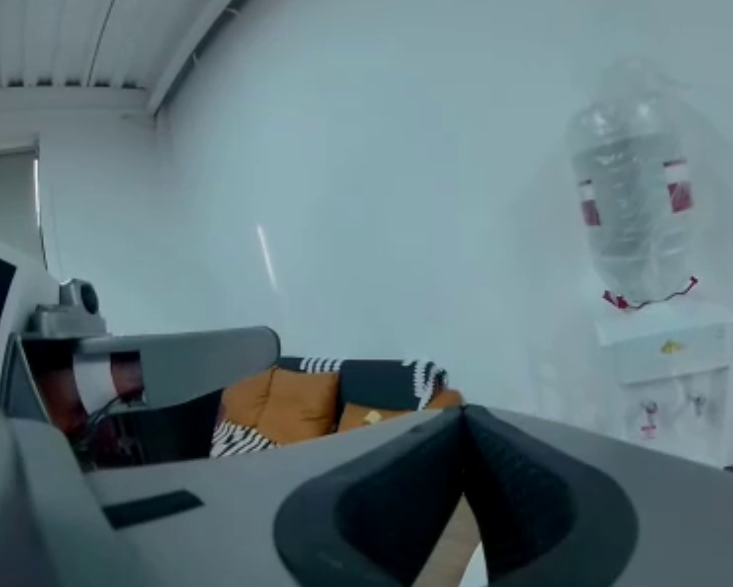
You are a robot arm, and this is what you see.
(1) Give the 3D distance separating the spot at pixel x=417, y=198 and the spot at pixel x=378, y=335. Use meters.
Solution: 0.594
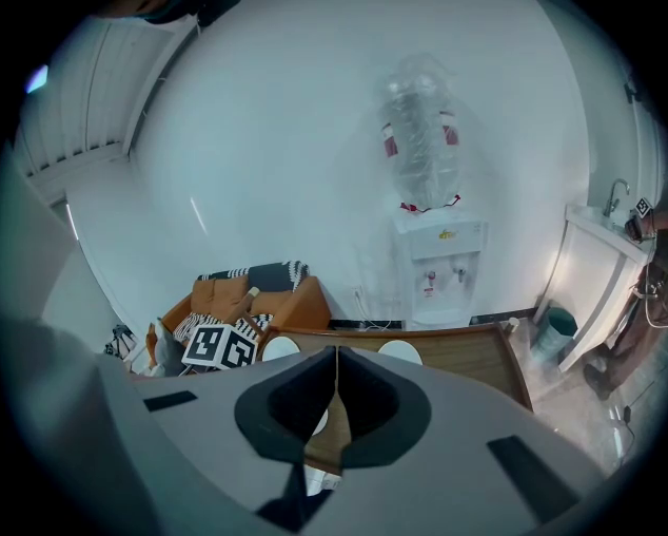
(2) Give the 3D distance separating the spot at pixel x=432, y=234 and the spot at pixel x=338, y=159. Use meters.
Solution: 0.537
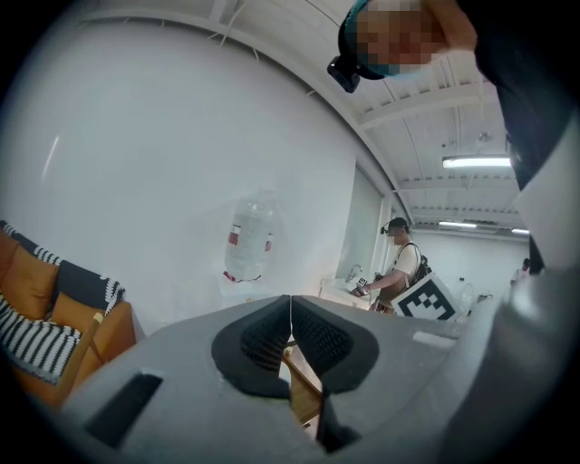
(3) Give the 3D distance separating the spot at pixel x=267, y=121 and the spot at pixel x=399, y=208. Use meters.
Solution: 4.320
